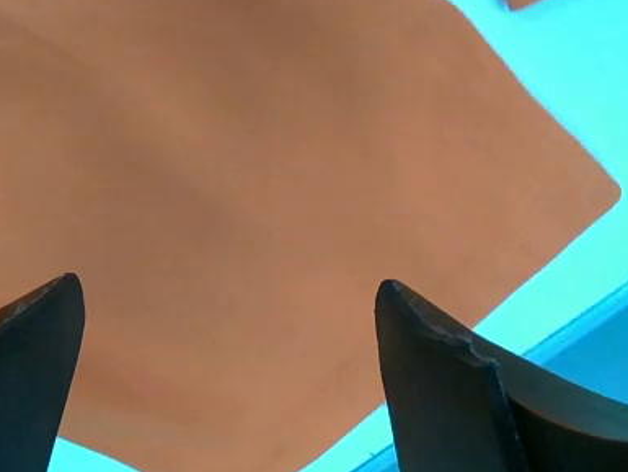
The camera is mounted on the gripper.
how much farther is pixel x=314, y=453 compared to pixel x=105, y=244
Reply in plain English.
Relative to the camera, pixel x=314, y=453 is deeper than pixel x=105, y=244 by 6.3cm.
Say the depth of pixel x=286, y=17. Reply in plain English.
In camera coordinates, pixel x=286, y=17 has a depth of 20.5cm.
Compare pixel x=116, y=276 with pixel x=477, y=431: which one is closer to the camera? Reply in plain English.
Looking at pixel x=116, y=276 and pixel x=477, y=431, the camera sits closer to pixel x=477, y=431.
